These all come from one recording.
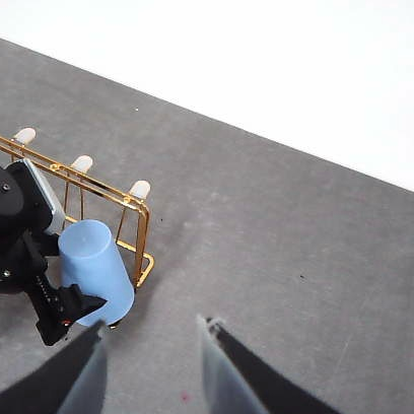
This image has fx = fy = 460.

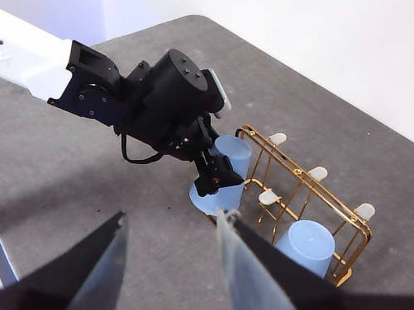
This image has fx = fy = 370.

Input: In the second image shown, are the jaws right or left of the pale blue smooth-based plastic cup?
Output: left
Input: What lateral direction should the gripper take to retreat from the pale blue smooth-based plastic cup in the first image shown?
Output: right
